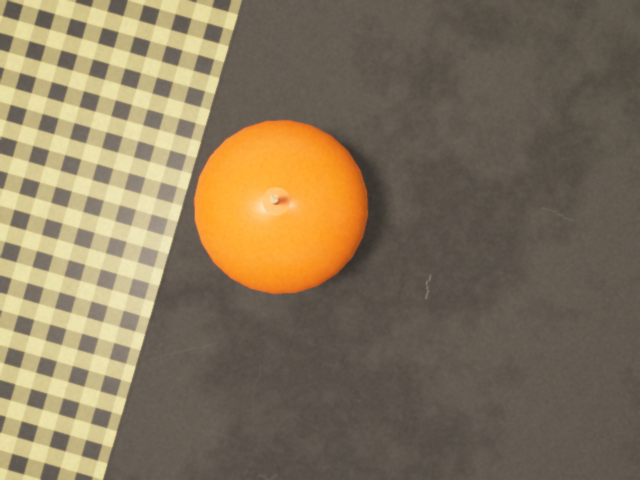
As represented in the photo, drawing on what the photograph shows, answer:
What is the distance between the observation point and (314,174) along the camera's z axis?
0.667 ft

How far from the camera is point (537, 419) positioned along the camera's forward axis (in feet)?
0.84

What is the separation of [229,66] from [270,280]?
10.0cm

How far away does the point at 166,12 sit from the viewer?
90.1 centimetres

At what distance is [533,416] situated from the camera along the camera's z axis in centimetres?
25.7

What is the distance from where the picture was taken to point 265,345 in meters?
0.26

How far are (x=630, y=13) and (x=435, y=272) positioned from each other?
13.4 centimetres

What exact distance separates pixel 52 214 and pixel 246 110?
0.73 m

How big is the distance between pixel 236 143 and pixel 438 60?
0.10 metres

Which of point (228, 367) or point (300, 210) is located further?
point (228, 367)

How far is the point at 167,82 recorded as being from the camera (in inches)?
35.43

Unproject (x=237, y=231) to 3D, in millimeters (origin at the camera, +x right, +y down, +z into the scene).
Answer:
(-27, -3, 204)

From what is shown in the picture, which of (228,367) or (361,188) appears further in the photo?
(228,367)

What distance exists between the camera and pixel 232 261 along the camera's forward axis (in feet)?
0.69

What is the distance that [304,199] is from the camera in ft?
0.66

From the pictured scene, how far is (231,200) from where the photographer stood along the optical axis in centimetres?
20.3

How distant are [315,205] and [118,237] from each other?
2.464 ft

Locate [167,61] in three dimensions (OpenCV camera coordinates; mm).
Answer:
(-218, -256, 900)

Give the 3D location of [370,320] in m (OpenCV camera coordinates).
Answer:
(0.021, 0.033, 0.257)

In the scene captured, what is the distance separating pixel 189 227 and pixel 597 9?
190 millimetres
